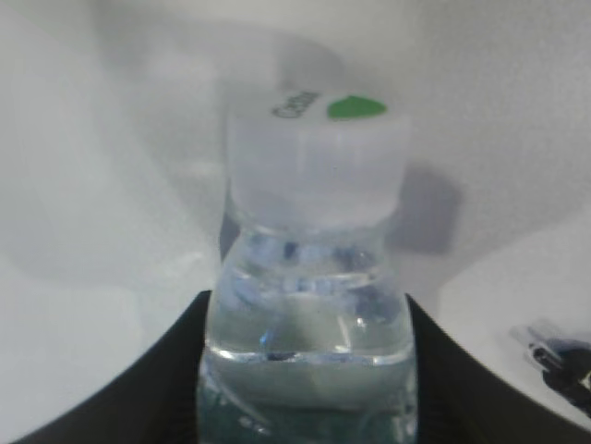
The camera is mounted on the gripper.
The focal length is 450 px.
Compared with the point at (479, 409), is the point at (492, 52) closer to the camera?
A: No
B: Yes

A

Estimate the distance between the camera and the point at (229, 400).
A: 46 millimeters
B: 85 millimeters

B

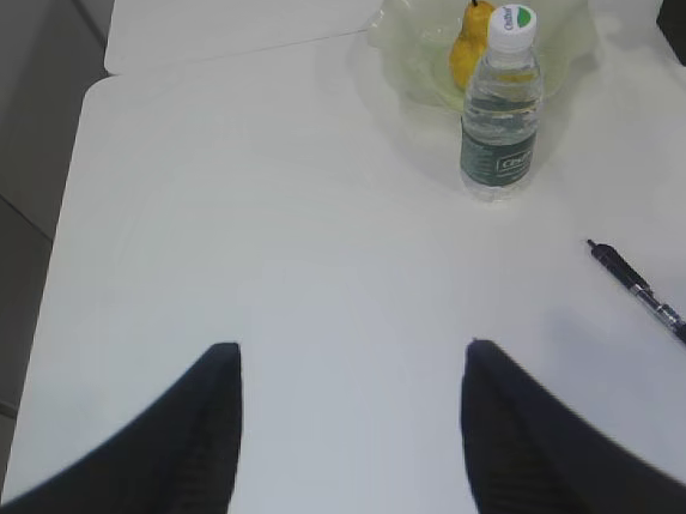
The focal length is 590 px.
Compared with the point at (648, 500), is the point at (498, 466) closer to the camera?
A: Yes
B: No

B

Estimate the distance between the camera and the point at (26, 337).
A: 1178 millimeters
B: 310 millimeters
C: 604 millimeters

A

